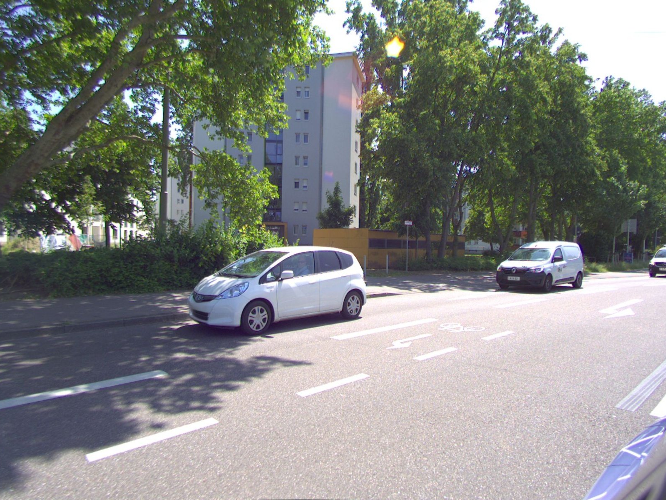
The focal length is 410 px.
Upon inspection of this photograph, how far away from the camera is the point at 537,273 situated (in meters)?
14.9

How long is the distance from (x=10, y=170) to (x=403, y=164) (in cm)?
1682

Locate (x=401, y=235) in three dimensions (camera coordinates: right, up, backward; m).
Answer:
(3.92, 0.83, -24.24)

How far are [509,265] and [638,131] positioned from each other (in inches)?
1242

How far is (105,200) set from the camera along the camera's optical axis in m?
30.6

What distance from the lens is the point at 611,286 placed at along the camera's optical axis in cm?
1730

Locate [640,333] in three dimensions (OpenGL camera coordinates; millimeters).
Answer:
(5369, -1408, -7670)

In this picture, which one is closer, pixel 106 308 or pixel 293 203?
pixel 106 308

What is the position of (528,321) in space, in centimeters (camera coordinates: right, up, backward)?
(394, -140, -870)

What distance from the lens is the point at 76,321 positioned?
7169mm

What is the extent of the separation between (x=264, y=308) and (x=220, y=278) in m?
1.10

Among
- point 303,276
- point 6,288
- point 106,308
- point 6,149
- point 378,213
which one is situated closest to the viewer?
point 303,276

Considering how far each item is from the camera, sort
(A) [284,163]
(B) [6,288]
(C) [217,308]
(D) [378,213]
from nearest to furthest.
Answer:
(C) [217,308] < (B) [6,288] < (A) [284,163] < (D) [378,213]

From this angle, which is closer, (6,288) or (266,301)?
(266,301)

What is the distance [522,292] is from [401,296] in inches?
182

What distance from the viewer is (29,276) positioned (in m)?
10.2

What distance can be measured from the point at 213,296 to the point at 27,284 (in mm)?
6864

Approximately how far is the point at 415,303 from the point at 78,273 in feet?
28.7

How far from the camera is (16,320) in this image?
7.01 m

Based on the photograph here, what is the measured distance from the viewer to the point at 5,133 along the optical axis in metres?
14.9

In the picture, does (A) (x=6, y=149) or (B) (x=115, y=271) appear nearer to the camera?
(B) (x=115, y=271)

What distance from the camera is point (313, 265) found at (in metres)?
8.72

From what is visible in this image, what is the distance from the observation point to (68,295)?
32.2ft
